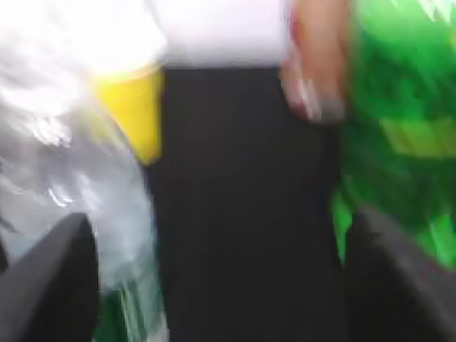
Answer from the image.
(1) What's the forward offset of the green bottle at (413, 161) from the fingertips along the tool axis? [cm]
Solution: around 10.9 centimetres
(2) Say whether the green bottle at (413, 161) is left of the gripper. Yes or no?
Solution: no
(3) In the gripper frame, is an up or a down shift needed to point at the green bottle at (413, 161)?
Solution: down
